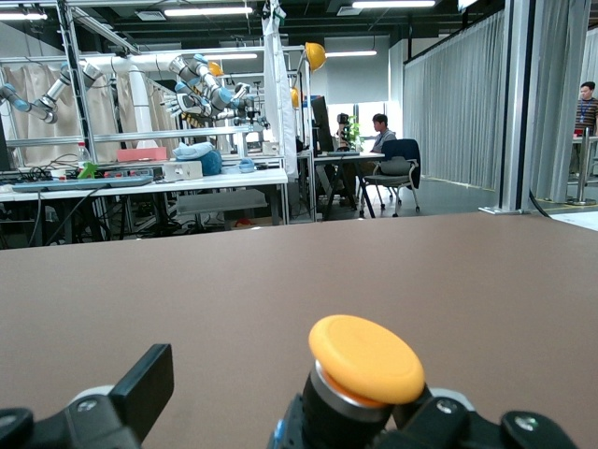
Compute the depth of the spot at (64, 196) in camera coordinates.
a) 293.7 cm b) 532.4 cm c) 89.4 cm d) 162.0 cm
d) 162.0 cm
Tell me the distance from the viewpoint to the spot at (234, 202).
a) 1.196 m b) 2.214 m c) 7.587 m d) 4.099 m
b) 2.214 m
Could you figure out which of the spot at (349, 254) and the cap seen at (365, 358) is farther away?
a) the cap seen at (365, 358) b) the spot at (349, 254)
b) the spot at (349, 254)
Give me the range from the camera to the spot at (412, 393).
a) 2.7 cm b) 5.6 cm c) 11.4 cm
c) 11.4 cm
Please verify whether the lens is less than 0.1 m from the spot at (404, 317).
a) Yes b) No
b) No
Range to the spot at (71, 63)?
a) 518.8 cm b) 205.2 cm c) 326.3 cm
b) 205.2 cm
